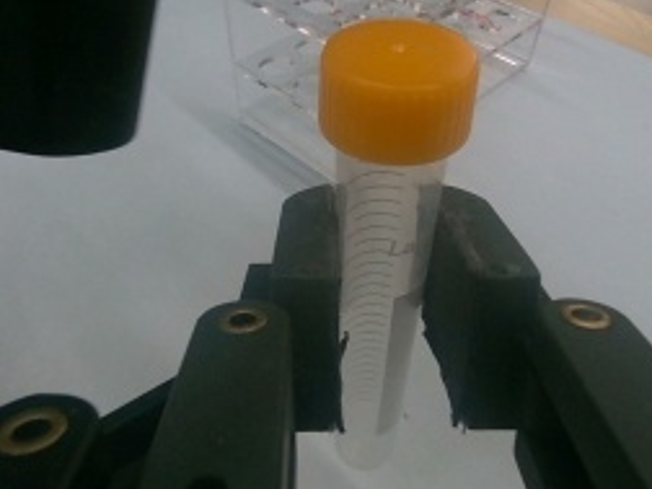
Compute the depth of the orange cap at column 397, row 99 in camera coordinates.
A) 0.030 metres B) 0.111 metres C) 0.212 metres D) 0.058 metres
D
Depth of the surface at column 221, row 117 from the viewer?
A) 0.177 metres B) 0.293 metres
B
What's the distance from my viewpoint to the surface at column 573, row 45?
A) 0.345 metres B) 0.747 metres
A
distance the orange cap at column 397, row 99 and the surface at column 221, row 117
A) 0.361 metres B) 0.248 metres
B
How far back from the lens is the surface at column 495, row 283?
A) 0.047 metres B) 0.072 metres
B
I want the depth gap: how far behind the surface at column 433, row 446 is the surface at column 81, row 182?
A) 0.252 metres B) 0.079 metres C) 0.141 metres
B
